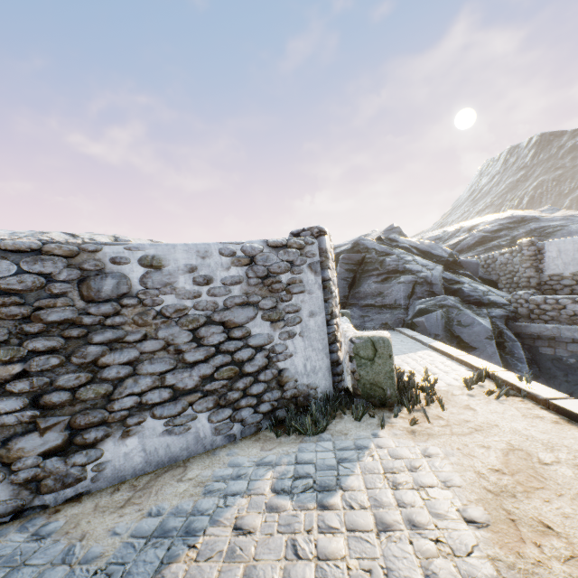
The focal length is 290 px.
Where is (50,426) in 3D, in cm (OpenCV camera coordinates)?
(-265, 153, 321)

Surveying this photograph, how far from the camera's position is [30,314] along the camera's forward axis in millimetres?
3199

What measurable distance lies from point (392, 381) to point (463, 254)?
62.6ft

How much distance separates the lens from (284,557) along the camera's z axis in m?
2.27

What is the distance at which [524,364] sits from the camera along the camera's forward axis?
1013 centimetres

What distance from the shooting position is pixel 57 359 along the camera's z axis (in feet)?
10.8

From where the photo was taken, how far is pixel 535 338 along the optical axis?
1070 centimetres

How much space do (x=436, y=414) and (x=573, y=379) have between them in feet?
29.3

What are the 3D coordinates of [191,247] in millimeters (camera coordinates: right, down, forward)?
(-1395, -598, 4113)

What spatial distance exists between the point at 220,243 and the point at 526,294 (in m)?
12.1

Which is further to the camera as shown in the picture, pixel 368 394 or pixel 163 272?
pixel 368 394

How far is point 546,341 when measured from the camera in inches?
407

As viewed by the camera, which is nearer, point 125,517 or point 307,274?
point 125,517

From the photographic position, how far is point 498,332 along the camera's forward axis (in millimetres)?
11141

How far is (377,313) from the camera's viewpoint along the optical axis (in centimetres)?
1345

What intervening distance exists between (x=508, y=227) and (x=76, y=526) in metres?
26.9

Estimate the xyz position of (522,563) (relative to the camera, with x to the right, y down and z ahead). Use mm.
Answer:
(1642, 1928, 2033)

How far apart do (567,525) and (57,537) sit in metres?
4.43

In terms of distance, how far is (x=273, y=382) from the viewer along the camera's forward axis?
15.1 feet

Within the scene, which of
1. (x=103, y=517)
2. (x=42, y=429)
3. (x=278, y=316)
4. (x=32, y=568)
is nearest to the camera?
(x=32, y=568)

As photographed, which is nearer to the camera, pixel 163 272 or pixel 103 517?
pixel 103 517

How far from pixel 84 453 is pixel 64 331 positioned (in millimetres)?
1429

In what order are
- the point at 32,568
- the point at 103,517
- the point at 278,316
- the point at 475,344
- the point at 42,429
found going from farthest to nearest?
the point at 475,344, the point at 278,316, the point at 42,429, the point at 103,517, the point at 32,568
